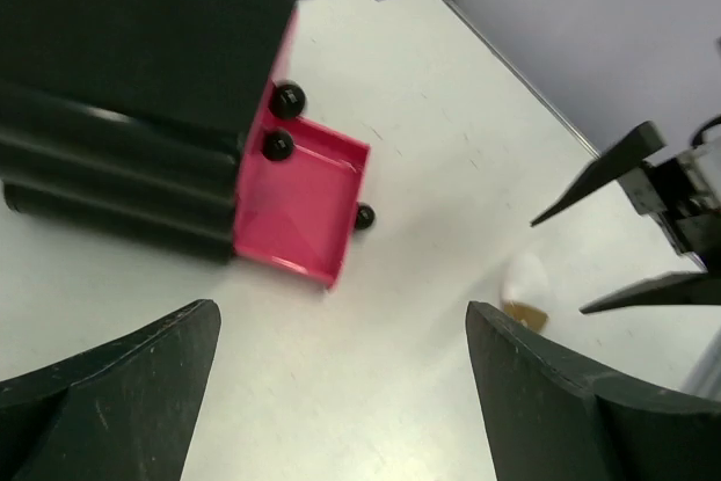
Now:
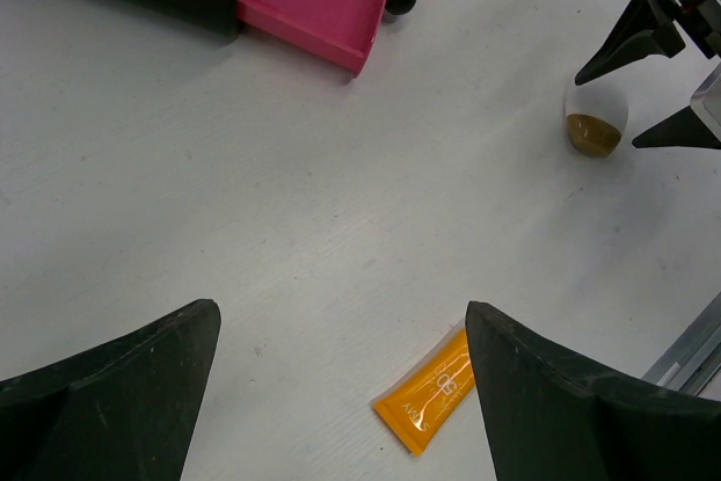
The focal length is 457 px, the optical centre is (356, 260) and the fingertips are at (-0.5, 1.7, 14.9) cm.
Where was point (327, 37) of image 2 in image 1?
[304, 267]
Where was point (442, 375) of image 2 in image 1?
out of view
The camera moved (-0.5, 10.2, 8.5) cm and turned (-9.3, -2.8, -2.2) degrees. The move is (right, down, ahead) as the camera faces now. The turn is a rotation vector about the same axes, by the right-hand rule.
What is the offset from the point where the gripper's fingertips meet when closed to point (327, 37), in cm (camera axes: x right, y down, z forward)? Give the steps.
In image 1: (304, 267)
Lens distortion: small
With the camera's turn undone = (304, 267) rotated by (9.3, 2.8, 2.2) degrees = (327, 191)
Parallax in y = 191 - 37 = 154 px
Pixels from centre = 191 - 260 = -69 px
Depth = (focal length * move down - pixels from centre * move ahead) / parallax = (457 * 10.2 - (-69) * 8.5) / 154 = (4661.4 - (-586.5)) / 154 = 5247.9 / 154 = 34.1 cm
Right of the camera ≈ -2.2 cm
Down from the camera ≈ -16.8 cm
Offset = (right, down, depth) - fingertips = (-2.2, -16.8, 34.1) - (-0.5, 1.7, 14.9) = (-1.7, -18.5, 19.2) cm
Is that point where the fingertips would close? no
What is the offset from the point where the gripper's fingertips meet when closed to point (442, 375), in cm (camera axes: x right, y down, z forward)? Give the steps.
In image 1: out of view, so can't triangulate
Estimated depth ≈ 31.9 cm
Right of the camera = (x - centre x) * depth / focal length = (442 - 356) * 31.9 / 457 = 6.0 cm
Down from the camera = (y - centre y) * depth / focal length = (375 - 260) * 31.9 / 457 = 8.0 cm
Offset = (right, down, depth) - fingertips = (6.0, 8.0, 31.9) - (-0.5, 1.7, 14.9) = (6.5, 6.3, 17.0) cm
Is that point where the fingertips would close? no
